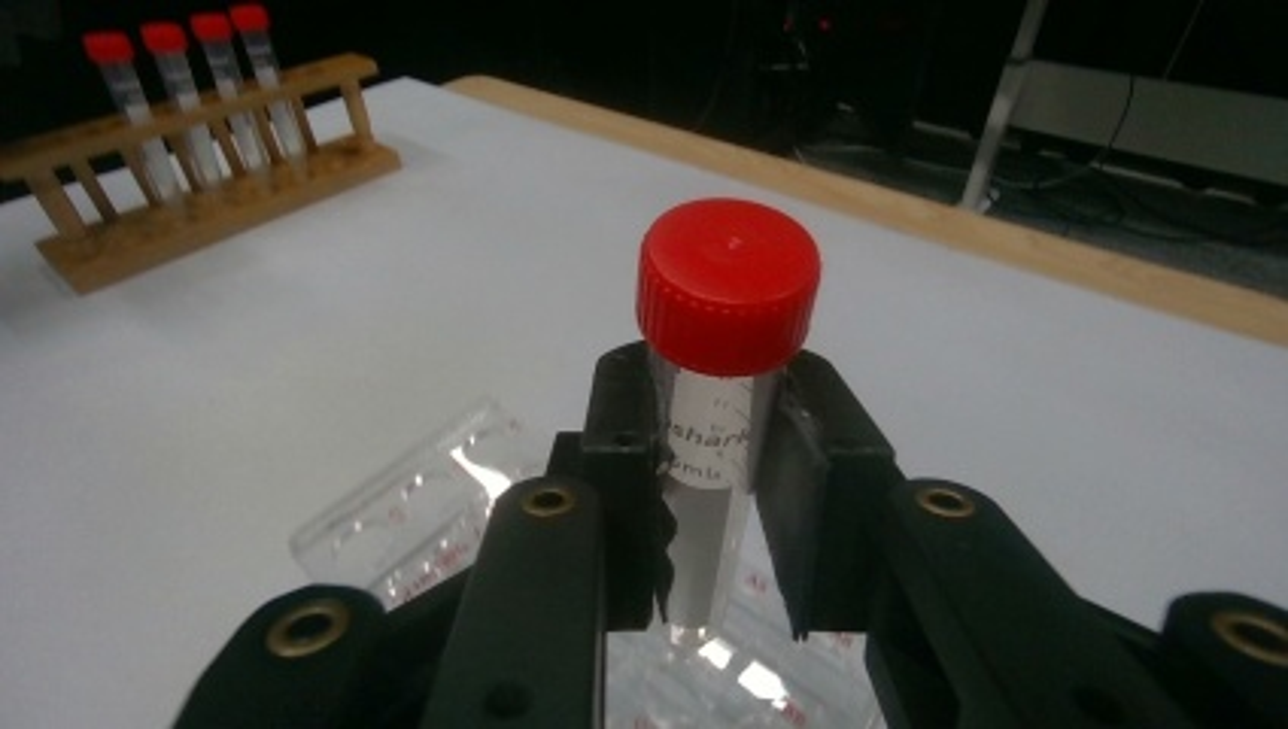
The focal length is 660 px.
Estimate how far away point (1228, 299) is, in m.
0.42
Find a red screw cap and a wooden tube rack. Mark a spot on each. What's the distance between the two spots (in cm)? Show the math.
Red screw cap: pixel (162, 34), depth ≈ 39.3 cm
Wooden tube rack: pixel (104, 250), depth ≈ 42.7 cm
Gap in the image plane ≈ 13.9 cm
Depth gap = 42.7 − 39.3 = 3.4 cm
Straight-line distance = √(gap in the image plane² + depth gap²) = √(13.9² + 3.4²) = 14.3 cm
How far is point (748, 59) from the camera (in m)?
1.62
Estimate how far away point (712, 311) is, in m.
0.06
